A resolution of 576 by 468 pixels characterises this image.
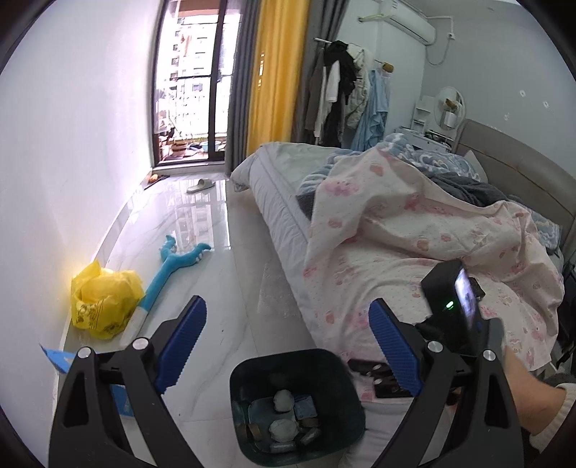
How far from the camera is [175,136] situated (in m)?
2.480

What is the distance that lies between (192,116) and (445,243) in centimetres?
300.5

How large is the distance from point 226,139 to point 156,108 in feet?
2.760

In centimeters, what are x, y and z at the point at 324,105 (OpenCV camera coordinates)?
(32.0, -110.4, 158.6)

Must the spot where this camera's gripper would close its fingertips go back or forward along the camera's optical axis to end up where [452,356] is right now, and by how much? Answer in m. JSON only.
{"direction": "back", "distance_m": 0.070}

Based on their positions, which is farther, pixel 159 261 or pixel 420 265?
pixel 159 261

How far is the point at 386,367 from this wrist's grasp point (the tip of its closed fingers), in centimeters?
13.9

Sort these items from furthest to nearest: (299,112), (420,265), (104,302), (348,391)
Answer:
1. (299,112)
2. (104,302)
3. (420,265)
4. (348,391)

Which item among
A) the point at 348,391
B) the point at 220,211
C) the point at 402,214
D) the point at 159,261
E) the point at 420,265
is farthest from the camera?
the point at 220,211

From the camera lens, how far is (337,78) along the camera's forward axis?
1.409m

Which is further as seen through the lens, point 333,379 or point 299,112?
point 299,112

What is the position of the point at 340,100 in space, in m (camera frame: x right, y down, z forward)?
(0.456, -1.173, 1.583)

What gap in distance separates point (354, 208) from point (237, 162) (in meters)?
1.630

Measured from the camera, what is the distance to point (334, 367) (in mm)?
390

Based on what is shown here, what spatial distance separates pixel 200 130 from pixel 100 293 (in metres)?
2.633

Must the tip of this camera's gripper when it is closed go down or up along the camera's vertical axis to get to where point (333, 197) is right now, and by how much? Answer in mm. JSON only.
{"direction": "up", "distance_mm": 116}

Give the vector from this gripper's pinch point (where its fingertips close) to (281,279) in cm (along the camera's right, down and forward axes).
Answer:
(-2.0, 13.9, 80.5)

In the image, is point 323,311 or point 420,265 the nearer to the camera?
point 420,265

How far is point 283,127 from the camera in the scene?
1805mm

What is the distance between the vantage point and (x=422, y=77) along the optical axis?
1.834 meters

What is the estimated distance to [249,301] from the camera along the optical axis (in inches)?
32.35

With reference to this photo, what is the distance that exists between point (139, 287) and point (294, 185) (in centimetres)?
68.5

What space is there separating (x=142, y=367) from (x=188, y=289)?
33.83 inches

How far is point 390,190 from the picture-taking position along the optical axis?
1.275 feet

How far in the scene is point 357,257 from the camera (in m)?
0.414

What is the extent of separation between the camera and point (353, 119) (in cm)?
193.1

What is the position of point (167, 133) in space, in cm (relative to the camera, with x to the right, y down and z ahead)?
(-153.8, -135.4, 233.1)
